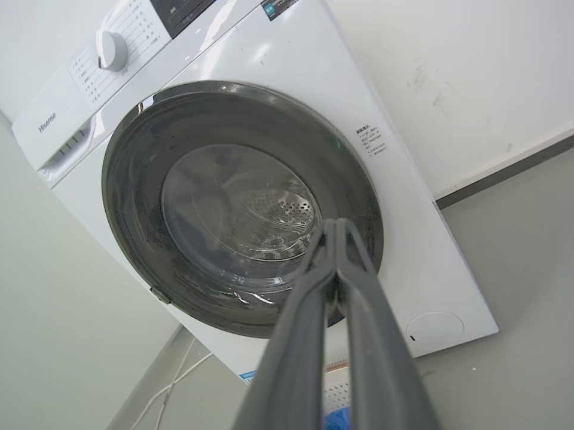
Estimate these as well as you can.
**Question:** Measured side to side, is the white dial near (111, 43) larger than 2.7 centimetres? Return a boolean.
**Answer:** True

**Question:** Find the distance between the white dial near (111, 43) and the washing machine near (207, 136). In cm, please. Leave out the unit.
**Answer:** 18.6

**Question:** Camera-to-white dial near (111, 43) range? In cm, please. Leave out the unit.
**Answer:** 41.3

